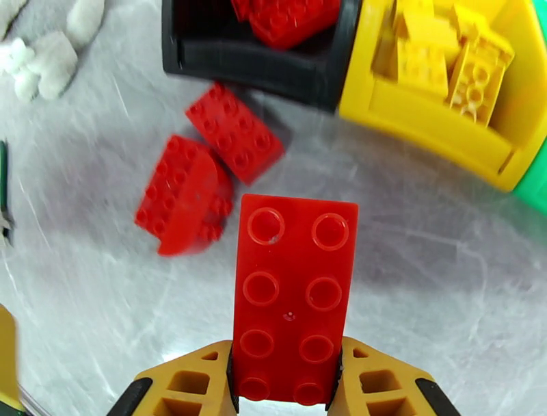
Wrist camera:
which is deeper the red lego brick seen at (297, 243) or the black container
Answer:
the black container
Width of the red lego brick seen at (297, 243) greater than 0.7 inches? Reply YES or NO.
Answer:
YES
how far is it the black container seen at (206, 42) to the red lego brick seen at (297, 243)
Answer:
5.6 inches
